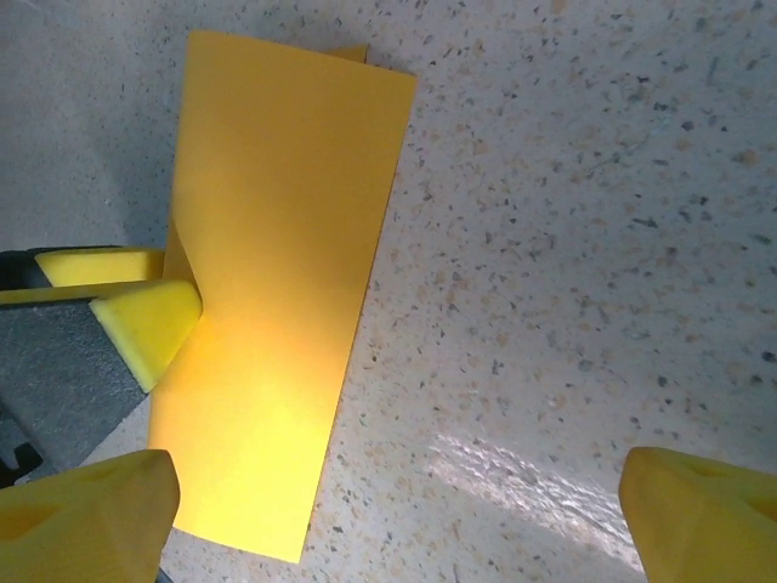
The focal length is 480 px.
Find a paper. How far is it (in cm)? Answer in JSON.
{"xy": [279, 279], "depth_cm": 17.4}
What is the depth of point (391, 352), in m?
0.166
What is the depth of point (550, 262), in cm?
12.8
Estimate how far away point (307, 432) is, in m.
0.184
